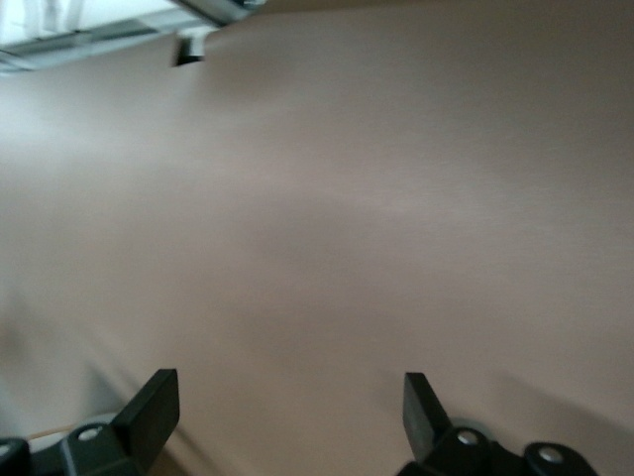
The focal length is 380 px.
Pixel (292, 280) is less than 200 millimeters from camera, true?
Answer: No.
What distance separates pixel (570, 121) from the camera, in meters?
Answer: Around 0.188 meters.
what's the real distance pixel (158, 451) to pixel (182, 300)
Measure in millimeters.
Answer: Around 268 millimeters.
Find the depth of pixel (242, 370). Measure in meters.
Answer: Around 0.324 meters.
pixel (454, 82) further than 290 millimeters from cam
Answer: No.
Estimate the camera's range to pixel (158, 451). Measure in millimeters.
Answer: Around 132 millimeters.
